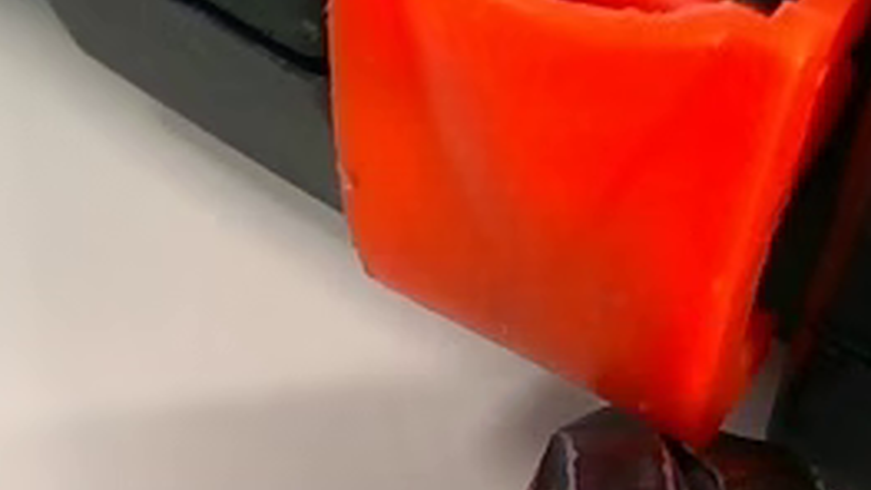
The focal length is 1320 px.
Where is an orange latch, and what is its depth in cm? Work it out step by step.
Location: (574, 130)
Endpoints: (332, 8), (785, 195)
Apparent size = √((785 − 332)² + (195 − 8)²) = 490 px
Real size ≈ 2.7 cm
Distance from the camera = focal length × real size ÷ apparent size = 1320 × 2.7 ÷ 490 = 7.3 cm
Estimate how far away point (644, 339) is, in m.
0.08
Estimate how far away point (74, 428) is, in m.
0.11
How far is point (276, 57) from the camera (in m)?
0.09
